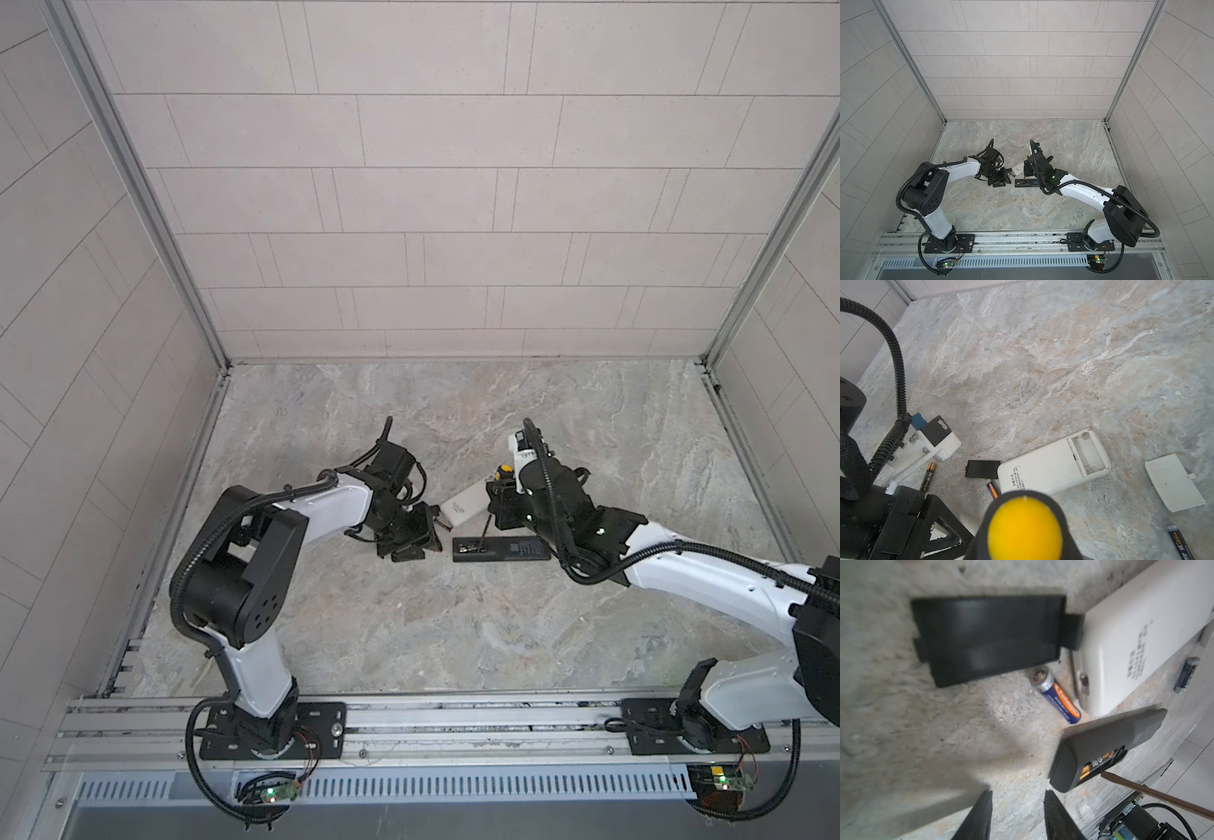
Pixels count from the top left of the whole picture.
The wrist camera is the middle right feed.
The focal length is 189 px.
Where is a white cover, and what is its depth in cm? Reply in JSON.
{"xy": [1174, 482], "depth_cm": 19.7}
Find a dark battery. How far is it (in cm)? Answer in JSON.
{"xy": [1183, 547], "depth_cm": 17.0}
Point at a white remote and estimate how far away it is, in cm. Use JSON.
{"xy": [1049, 467], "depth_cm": 23.0}
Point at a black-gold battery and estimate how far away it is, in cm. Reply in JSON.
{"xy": [929, 476], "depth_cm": 29.7}
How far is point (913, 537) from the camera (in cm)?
15.8
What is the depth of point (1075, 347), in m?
0.315
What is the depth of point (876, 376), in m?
0.488
